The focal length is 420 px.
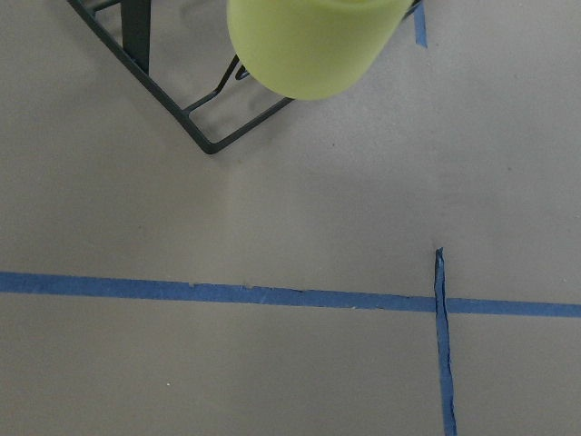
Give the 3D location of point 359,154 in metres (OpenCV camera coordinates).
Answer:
(0.047, -0.045, 0.293)

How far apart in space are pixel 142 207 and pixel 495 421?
10.31 inches

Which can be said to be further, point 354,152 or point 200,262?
point 354,152

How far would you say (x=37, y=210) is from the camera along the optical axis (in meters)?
0.22

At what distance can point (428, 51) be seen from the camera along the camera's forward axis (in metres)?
0.34

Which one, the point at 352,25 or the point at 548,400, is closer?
the point at 352,25

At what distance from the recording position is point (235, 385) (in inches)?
8.99

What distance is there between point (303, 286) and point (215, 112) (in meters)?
0.12

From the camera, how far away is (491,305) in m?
0.30

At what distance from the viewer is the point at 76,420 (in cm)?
20.0

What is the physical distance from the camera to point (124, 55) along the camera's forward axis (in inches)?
9.54

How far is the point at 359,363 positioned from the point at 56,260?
0.586 ft

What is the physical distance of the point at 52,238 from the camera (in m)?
0.22

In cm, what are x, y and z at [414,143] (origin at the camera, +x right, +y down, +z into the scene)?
(9.1, -5.6, 31.2)

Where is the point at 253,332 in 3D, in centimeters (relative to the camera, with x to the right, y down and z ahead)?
(-2.1, 6.3, 23.9)

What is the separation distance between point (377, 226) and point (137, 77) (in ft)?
0.58

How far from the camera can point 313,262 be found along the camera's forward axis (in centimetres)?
26.1

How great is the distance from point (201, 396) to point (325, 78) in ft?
0.56

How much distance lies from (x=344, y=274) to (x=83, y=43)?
208mm

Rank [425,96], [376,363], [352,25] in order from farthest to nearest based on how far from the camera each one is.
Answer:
1. [425,96]
2. [376,363]
3. [352,25]

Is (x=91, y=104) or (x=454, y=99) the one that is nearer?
(x=91, y=104)

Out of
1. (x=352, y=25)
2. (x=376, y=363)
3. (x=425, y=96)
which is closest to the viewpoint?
(x=352, y=25)

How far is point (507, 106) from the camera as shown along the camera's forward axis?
356 millimetres
